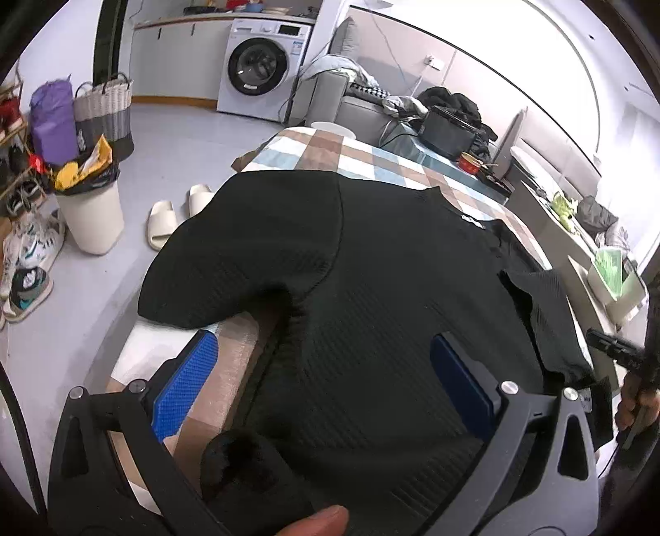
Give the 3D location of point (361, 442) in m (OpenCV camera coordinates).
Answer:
(0.026, 0.116, 0.139)

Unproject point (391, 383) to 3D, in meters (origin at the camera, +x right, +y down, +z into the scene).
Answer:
(0.054, 0.093, 0.182)

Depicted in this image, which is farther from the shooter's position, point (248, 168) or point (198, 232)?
point (248, 168)

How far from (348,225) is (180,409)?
26.8 cm

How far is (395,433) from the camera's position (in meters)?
0.147

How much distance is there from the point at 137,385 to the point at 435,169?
128.7 centimetres

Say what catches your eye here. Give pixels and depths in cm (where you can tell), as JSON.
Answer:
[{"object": "checked tablecloth", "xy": [351, 152], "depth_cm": 52.2}, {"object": "white bin", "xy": [90, 215]}, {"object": "washing machine", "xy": [259, 69], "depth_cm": 182.0}]

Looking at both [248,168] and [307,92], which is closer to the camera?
[248,168]

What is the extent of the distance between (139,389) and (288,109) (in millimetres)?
2429

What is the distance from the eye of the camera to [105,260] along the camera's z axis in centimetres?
79.5

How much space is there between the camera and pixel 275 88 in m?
1.887

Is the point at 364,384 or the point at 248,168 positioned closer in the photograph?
the point at 364,384

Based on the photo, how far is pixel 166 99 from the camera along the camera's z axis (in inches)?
85.37

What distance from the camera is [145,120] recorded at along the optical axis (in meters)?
1.768

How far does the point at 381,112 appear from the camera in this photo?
1620 mm

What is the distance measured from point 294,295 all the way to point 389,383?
10.6 centimetres

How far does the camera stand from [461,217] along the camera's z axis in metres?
0.425

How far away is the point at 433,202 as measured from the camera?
43.6 centimetres
